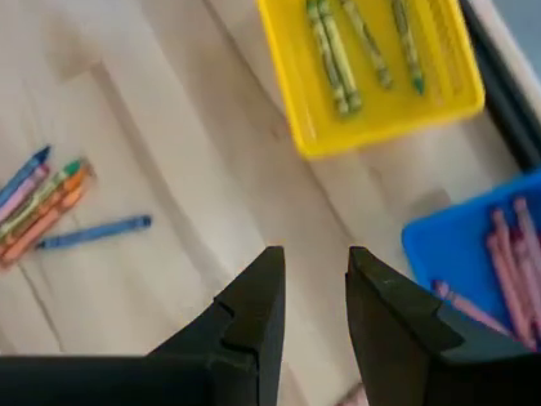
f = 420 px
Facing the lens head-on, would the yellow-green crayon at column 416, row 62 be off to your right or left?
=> Left.
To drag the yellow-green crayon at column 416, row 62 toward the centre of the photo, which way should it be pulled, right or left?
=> Left.
